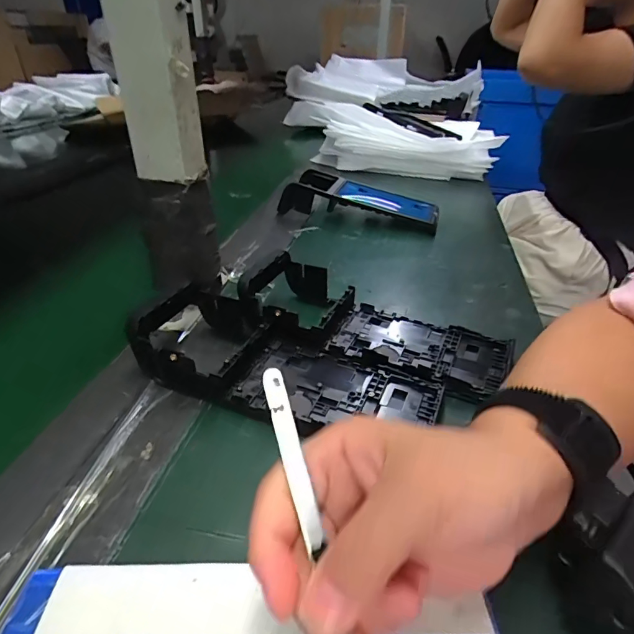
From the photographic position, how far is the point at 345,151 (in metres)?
0.787

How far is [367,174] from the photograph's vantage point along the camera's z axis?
80.7 centimetres

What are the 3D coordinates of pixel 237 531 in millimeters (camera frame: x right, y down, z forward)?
(-41, 110, 227)

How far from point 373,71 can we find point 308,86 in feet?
1.222

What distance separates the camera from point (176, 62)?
30.2 cm

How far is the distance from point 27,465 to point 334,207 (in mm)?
446

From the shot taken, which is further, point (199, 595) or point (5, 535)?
point (5, 535)

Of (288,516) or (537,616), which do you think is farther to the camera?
(537,616)

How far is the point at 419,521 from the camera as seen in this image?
0.465ft

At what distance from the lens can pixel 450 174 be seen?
2.596 feet

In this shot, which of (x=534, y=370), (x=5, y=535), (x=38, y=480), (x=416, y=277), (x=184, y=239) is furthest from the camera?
(x=416, y=277)

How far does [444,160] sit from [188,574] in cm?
74.6

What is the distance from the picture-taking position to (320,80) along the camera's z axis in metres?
1.209

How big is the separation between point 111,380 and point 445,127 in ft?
2.609

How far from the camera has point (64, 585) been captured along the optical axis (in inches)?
7.77

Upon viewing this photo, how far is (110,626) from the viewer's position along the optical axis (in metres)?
0.185

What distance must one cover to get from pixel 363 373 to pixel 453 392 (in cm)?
6.5

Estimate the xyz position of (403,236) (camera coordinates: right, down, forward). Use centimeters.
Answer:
(10.9, -10.2, 55.7)

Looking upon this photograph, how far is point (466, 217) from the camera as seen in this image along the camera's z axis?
0.663 metres

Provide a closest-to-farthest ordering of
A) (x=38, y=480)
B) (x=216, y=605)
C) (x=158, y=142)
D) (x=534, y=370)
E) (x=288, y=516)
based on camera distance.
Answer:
(x=288, y=516) → (x=216, y=605) → (x=38, y=480) → (x=534, y=370) → (x=158, y=142)

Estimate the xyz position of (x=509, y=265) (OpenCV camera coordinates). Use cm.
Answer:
(21.7, -5.8, 49.5)

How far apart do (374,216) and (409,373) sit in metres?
0.314

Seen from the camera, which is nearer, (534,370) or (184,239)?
(534,370)
